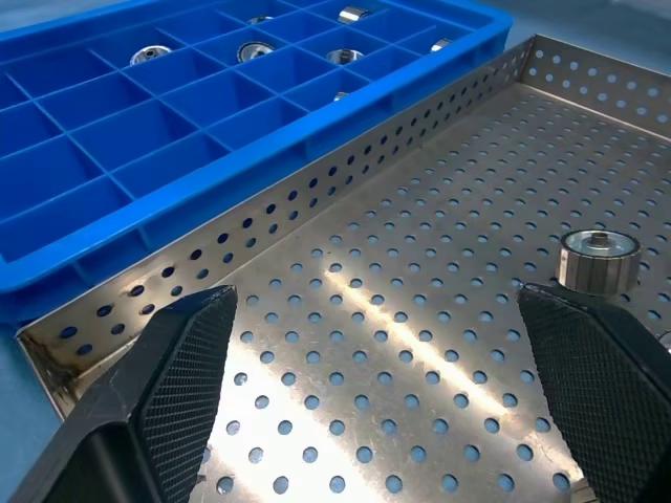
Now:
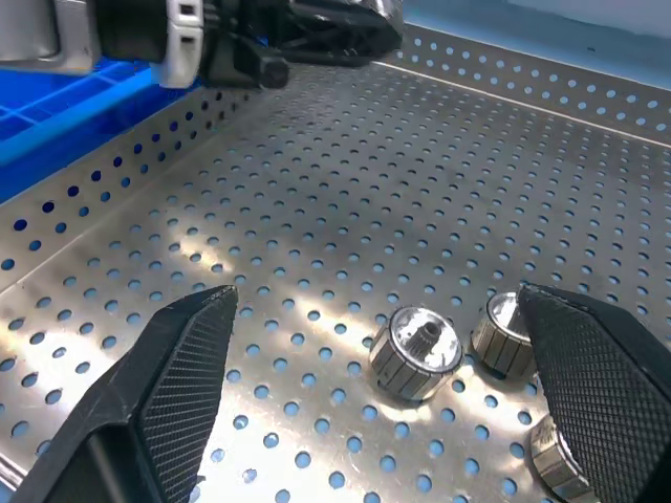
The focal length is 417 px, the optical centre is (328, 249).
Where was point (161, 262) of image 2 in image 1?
[321, 315]
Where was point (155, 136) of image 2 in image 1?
[332, 169]
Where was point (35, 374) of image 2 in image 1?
hidden
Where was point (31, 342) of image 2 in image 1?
hidden
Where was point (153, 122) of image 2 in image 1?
[334, 154]
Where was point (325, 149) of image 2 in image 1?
[507, 205]
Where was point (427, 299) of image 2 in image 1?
hidden
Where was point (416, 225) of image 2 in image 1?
hidden
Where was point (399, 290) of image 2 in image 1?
hidden
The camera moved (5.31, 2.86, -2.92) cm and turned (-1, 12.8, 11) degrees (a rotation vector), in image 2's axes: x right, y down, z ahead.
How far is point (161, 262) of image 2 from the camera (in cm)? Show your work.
Same point in image 1: (321, 315)
Lens distortion: small
Corrected for the turn = (321, 315) rotated by (1, -12.8, -11) degrees = (239, 318)
Shift in x = 239 - 161 = 78 px
Pixels from centre = 239 - 328 = -89 px
Depth = (focal length * move right - pixels from centre * move ahead) / shift = (417 * 5.31 - (-89) * (-2.92)) / 78 = (2214.27 - 259.88) / 78 = 1954.39 / 78 = 25.1 cm
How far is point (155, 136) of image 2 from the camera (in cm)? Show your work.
Same point in image 1: (332, 169)
Lens distortion: small
Corrected for the turn = (332, 169) rotated by (1, -12.8, -11) degrees = (221, 169)
Shift in x = 221 - 155 = 66 px
Pixels from centre = 221 - 328 = -107 px
Depth = (focal length * move right - pixels from centre * move ahead) / shift = (417 * 5.31 - (-107) * (-2.92)) / 66 = (2214.27 - 312.44) / 66 = 1901.83 / 66 = 28.8 cm
